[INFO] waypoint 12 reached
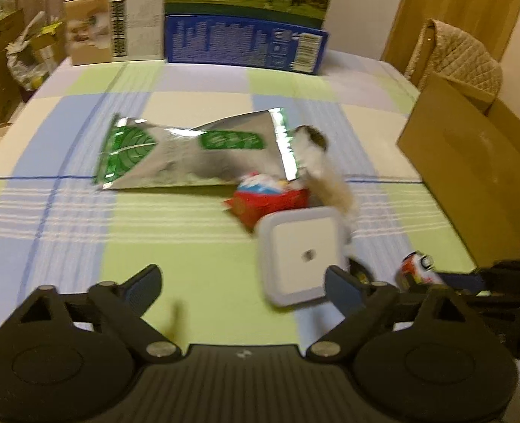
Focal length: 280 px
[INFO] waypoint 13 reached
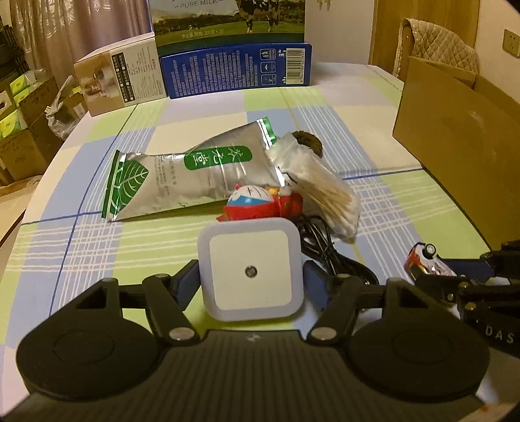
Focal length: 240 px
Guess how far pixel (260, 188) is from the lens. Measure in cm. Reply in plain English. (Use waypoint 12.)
From the look of it, pixel (260, 188) is 23 cm from the camera.
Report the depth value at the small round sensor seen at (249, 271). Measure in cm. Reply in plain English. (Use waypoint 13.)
The camera is separated from the small round sensor seen at (249, 271) by 14 cm.
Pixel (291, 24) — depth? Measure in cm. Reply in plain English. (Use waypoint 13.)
The camera's distance to pixel (291, 24) comes out to 34 cm.
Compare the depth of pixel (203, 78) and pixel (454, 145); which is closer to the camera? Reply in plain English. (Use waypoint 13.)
Of pixel (203, 78) and pixel (454, 145), the lower depth value goes to pixel (454, 145).
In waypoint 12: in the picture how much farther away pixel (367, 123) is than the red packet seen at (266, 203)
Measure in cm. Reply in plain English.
The difference in camera distance, pixel (367, 123) minus the red packet seen at (266, 203), is 18 cm.
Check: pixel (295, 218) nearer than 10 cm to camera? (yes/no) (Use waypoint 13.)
no
